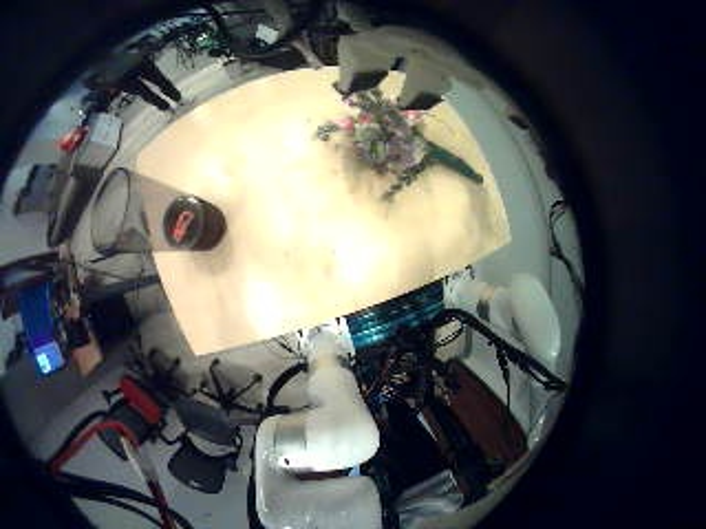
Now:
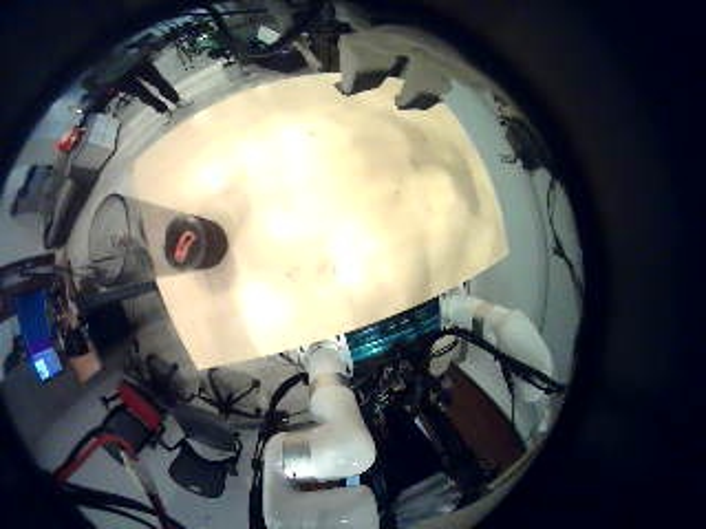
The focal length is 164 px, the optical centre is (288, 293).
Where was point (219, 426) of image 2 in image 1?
[219, 420]
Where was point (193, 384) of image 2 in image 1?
[195, 379]
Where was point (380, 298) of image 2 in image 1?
[380, 280]
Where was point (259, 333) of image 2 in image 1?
[258, 317]
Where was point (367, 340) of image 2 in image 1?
[368, 325]
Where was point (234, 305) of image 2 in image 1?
[233, 288]
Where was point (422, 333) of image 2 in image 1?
[425, 319]
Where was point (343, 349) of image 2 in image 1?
[343, 333]
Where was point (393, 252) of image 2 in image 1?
[393, 234]
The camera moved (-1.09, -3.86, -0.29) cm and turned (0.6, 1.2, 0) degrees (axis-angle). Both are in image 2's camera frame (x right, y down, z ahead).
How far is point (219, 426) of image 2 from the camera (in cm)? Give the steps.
Same point in image 1: (219, 420)
Lens distortion: too large to triangulate
Depth by eye ~ 81.7 cm
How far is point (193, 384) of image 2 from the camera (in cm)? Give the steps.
Same point in image 1: (195, 379)
Lens distortion: too large to triangulate
Depth by eye ~ 141.3 cm
